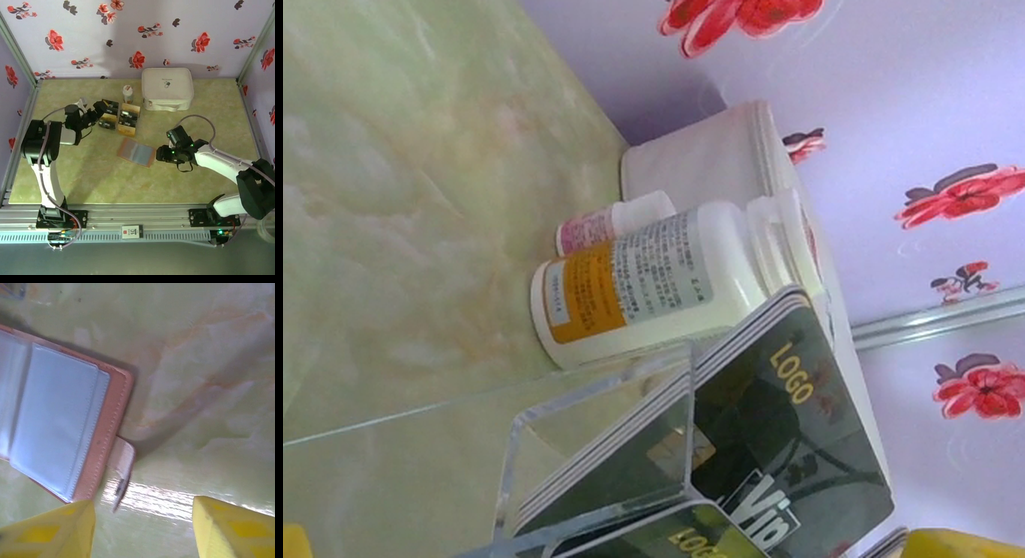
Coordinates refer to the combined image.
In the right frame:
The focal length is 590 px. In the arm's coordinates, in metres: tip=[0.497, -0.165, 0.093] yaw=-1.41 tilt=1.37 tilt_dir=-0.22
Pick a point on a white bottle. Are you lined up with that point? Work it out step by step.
White bottle: pixel (643, 284)
Going straight down, the gripper lands at: (603, 520)
Offset right in the image ~ 0.065 m
Offset up in the image ~ 0.108 m
Image right, in the arm's axes = (cos(yaw), sin(yaw)) = (cos(-1.41), sin(-1.41)) = (0.160, -0.987)
Image up, in the arm's axes = (-sin(yaw), cos(yaw)) = (0.987, 0.160)
Move = offset right * image right + offset up * image up = 0.065 * (0.160, -0.987) + 0.108 * (0.987, 0.160) = (0.117, -0.047) m
Goal = tip + move = (0.497, -0.165) + (0.117, -0.047) = (0.614, -0.212) m
Length of the move = sqrt(0.117**2 + (-0.047)**2) = 0.126 m
Lined up (within 0.02 m)? 0.126 >= 0.02, so no
